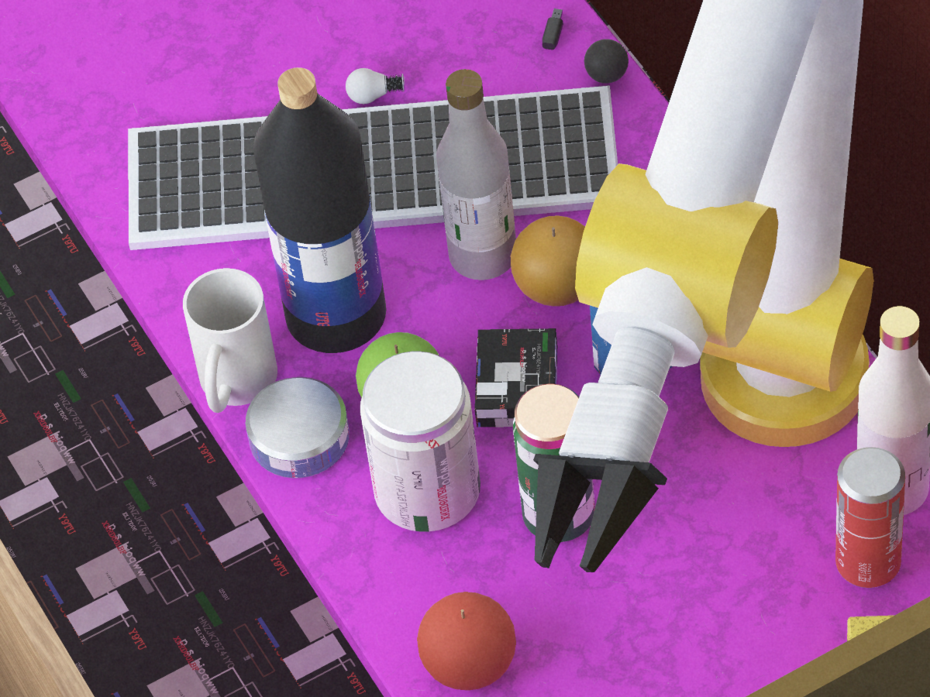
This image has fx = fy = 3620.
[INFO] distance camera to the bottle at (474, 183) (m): 3.03
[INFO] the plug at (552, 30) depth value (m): 3.28
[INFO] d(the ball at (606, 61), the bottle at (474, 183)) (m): 0.26
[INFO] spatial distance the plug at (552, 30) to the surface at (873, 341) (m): 0.77
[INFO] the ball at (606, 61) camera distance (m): 3.23
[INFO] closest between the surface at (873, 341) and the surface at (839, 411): surface at (839, 411)
